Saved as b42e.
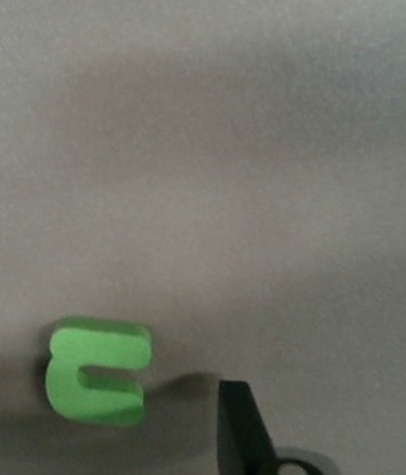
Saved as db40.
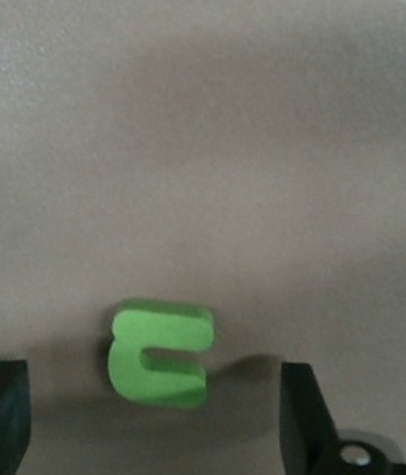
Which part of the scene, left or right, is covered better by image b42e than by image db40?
right

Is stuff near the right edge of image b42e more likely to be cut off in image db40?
yes

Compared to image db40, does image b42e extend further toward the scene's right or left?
right

